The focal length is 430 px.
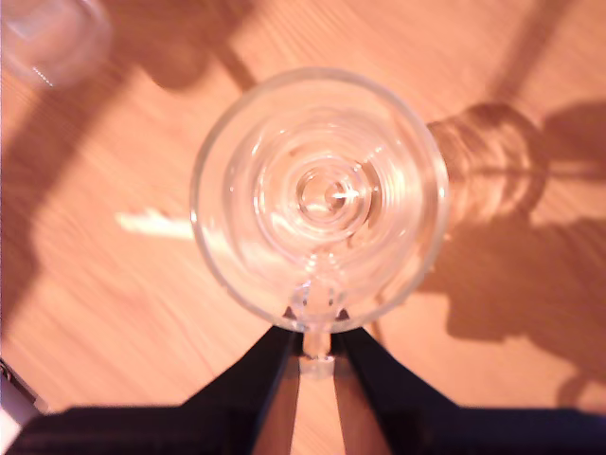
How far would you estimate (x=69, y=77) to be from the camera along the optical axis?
0.977ft

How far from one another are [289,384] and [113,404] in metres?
0.252

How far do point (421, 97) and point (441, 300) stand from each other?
0.113 metres

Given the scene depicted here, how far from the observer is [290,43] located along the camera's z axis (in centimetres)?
25.6

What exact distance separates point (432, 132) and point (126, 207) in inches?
7.89

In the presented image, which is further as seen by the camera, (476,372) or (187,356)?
(187,356)

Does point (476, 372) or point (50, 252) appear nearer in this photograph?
point (476, 372)

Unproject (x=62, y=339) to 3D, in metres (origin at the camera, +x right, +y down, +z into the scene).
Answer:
(-0.174, 0.079, 0.306)

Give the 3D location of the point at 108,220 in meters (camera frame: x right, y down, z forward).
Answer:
(-0.136, -0.005, 0.293)

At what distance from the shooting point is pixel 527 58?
0.730 feet

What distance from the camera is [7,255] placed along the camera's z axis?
318 millimetres

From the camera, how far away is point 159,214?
282 millimetres

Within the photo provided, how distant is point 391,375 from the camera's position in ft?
0.292

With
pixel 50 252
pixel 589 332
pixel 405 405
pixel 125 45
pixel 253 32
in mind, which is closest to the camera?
pixel 405 405

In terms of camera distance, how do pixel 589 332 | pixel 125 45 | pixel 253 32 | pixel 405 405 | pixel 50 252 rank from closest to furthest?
pixel 405 405 < pixel 589 332 < pixel 253 32 < pixel 125 45 < pixel 50 252

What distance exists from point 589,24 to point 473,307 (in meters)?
0.155

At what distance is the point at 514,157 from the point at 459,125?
0.107ft

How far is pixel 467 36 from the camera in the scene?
230mm

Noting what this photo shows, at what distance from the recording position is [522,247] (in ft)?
0.741

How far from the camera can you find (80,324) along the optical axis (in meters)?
0.302

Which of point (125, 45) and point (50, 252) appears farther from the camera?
point (50, 252)

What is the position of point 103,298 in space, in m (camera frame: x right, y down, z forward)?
(-0.140, 0.048, 0.296)

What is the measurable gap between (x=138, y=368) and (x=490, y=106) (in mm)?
270
